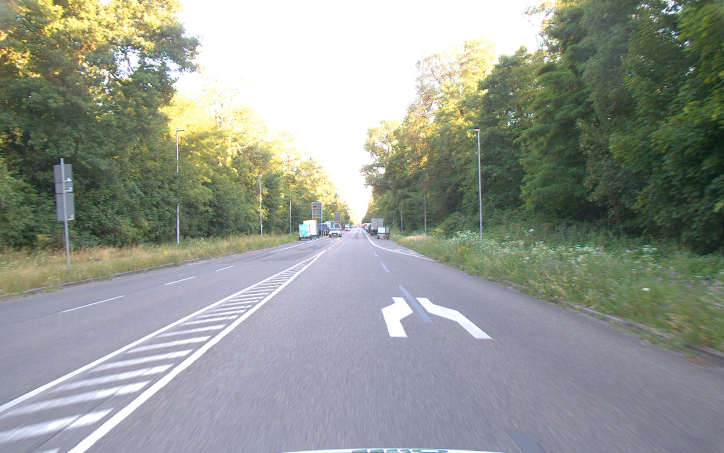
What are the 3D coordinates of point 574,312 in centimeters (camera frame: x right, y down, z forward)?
(402, 167, 1185)

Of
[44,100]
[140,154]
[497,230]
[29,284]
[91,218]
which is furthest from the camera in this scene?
[497,230]

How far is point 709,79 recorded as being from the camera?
1602 centimetres

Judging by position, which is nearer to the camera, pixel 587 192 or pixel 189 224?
pixel 587 192

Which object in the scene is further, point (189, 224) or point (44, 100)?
point (189, 224)

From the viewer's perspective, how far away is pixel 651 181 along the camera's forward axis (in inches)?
765

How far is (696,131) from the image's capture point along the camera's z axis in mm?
15423

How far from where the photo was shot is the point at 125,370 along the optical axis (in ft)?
22.7

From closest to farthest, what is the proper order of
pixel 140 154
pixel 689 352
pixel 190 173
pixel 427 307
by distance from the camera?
pixel 689 352 → pixel 427 307 → pixel 140 154 → pixel 190 173

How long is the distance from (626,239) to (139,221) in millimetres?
29075

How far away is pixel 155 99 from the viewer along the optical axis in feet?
101

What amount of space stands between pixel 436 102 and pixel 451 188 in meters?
10.2

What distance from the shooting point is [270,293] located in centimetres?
1480

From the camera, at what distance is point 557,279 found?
1430cm

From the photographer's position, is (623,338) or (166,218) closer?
(623,338)

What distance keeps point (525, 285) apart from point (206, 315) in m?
8.28

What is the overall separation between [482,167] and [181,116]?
2495 cm

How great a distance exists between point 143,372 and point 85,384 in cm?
57

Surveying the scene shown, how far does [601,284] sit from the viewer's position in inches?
470

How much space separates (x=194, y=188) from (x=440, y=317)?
47.3 metres

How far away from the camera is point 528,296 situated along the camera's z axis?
1481cm

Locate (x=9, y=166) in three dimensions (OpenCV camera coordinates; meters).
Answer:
(-16.53, -2.48, 28.11)

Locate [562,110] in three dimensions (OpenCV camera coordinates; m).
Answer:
(9.08, -4.97, 28.40)
